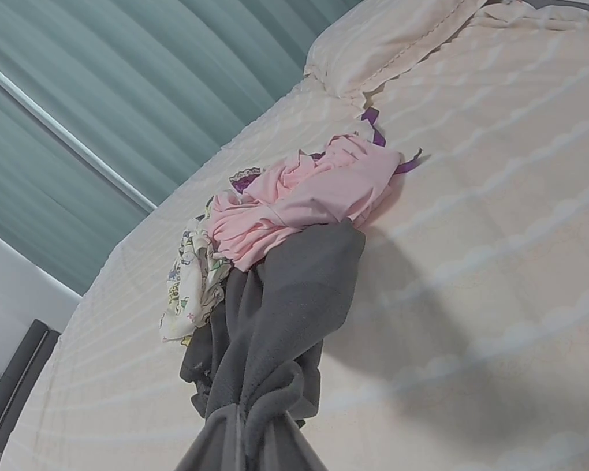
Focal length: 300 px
From the viewpoint of this photo, the surface at (17, 303) is 196.1 centimetres away.
Looking at the surface at (455, 285) and the surface at (64, 68), the one further back is the surface at (64, 68).
When the surface at (65, 48) and the surface at (77, 373) are compared by distance to the camera, the closer is the surface at (77, 373).
The 3D distance between the surface at (17, 303) and the surface at (186, 385) comes to 287.3 centimetres.
Along the camera's viewing axis, the surface at (37, 288) is 216.1 centimetres out.
The distance from the surface at (64, 68) to the surface at (65, 48) is 12.1 centimetres.
The surface at (186, 385) sits 36.2 centimetres from the camera.
